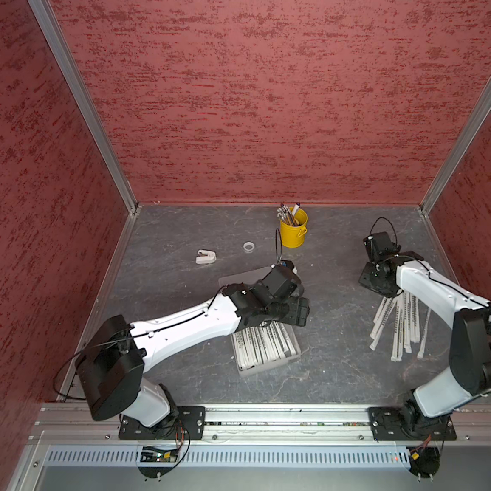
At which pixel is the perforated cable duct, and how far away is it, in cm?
(124, 458), 71.4 cm
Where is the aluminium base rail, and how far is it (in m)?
(264, 427), 0.759 m
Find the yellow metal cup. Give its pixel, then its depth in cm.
(291, 235), 106.0 cm
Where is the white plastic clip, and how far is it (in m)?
(204, 257), 1.054 m
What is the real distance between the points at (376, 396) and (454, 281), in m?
0.53
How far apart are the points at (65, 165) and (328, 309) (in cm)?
87.1
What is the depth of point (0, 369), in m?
0.65
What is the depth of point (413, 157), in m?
1.10
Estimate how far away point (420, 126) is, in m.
1.00
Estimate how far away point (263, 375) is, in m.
0.83
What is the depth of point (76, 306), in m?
0.92
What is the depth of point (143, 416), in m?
0.59
